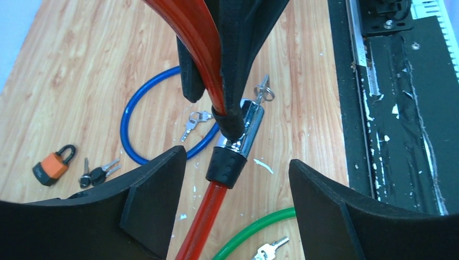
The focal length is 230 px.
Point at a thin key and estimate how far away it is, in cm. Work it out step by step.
Pixel: (191, 123)
Edges: (182, 141), (194, 119)
Size in the image = √((194 - 182)² + (141 - 119)²) = 25 px
Physical size ≈ 3.9 cm
Distance from the camera = focal length × physical size / size in the image = 230 × 3.9 / 25 = 35.9 cm
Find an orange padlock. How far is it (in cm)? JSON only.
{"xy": [50, 169], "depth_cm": 39.0}
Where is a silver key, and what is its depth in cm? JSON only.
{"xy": [267, 246], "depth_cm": 29.2}
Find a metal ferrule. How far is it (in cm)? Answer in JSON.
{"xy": [252, 108], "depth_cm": 15.5}
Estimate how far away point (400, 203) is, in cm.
27.9
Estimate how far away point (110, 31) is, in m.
0.51
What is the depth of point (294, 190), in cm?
13.1
